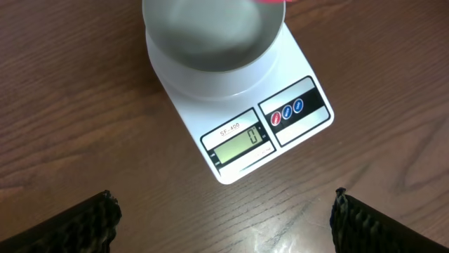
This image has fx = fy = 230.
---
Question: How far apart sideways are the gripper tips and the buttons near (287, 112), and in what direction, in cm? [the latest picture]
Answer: right 6.9 cm

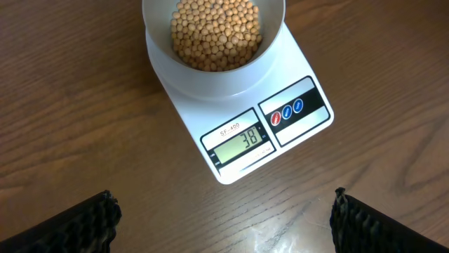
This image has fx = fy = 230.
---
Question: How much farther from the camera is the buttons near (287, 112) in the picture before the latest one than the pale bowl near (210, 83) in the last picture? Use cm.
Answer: 3.6 cm

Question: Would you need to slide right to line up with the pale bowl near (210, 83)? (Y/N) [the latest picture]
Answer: N

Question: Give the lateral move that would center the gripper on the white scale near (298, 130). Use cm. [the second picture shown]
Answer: right 8.2 cm

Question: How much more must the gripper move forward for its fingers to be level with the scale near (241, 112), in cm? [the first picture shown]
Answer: 15.9 cm

